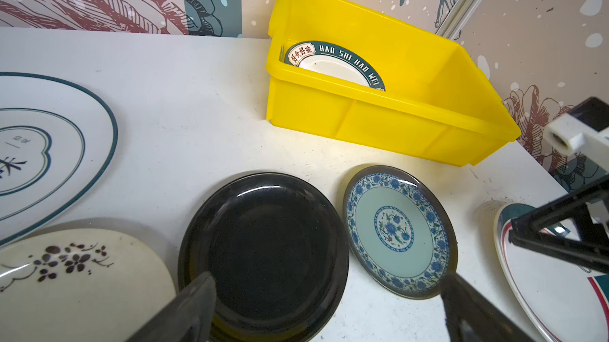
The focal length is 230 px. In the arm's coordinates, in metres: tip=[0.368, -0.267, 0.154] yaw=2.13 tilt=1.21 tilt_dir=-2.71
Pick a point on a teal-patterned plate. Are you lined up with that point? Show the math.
Teal-patterned plate: pixel (402, 239)
Where the gripper would land if lowered straight down: (275, 326)
Offset right in the picture ~ 0.144 m
Offset up in the picture ~ 0.085 m
Picture right, in the arm's axes = (cos(yaw), sin(yaw)) = (cos(2.13), sin(2.13)) = (-0.531, 0.848)
Picture up, in the arm's axes = (-sin(yaw), cos(yaw)) = (-0.848, -0.531)
Move = offset right * picture right + offset up * picture up = 0.144 * (-0.531, 0.848) + 0.085 * (-0.848, -0.531) = (-0.149, 0.077) m
Goal = tip + move = (0.368, -0.267) + (-0.149, 0.077) = (0.219, -0.190) m
Length of the move = sqrt((-0.149)**2 + 0.077**2) = 0.168 m
Lined up (within 0.02 m)? 0.168 >= 0.02, so no
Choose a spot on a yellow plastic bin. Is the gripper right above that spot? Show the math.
Yellow plastic bin: pixel (439, 117)
Where the gripper would land if lowered straight down: (275, 326)
Offset right in the picture ~ 0.169 m
Offset up in the picture ~ 0.202 m
Picture right, in the arm's axes = (cos(yaw), sin(yaw)) = (cos(2.13), sin(2.13)) = (-0.531, 0.848)
Picture up, in the arm's axes = (-sin(yaw), cos(yaw)) = (-0.848, -0.531)
Move = offset right * picture right + offset up * picture up = 0.169 * (-0.531, 0.848) + 0.202 * (-0.848, -0.531) = (-0.261, 0.036) m
Goal = tip + move = (0.368, -0.267) + (-0.261, 0.036) = (0.107, -0.231) m
Length of the move = sqrt((-0.261)**2 + 0.036**2) = 0.263 m
Lined up (within 0.02 m)? 0.263 >= 0.02, so no
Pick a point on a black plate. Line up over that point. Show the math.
Black plate: pixel (265, 238)
Where the gripper would land if lowered straight down: (275, 326)
Offset right in the picture ~ -0.018 m
Offset up in the picture ~ 0.068 m
Picture right, in the arm's axes = (cos(yaw), sin(yaw)) = (cos(2.13), sin(2.13)) = (-0.531, 0.848)
Picture up, in the arm's axes = (-sin(yaw), cos(yaw)) = (-0.848, -0.531)
Move = offset right * picture right + offset up * picture up = -0.018 * (-0.531, 0.848) + 0.068 * (-0.848, -0.531) = (-0.048, -0.051) m
Goal = tip + move = (0.368, -0.267) + (-0.048, -0.051) = (0.320, -0.318) m
Length of the move = sqrt((-0.048)**2 + (-0.051)**2) = 0.070 m
Lined up before moving (within 0.02 m)? 0.070 >= 0.02, so no
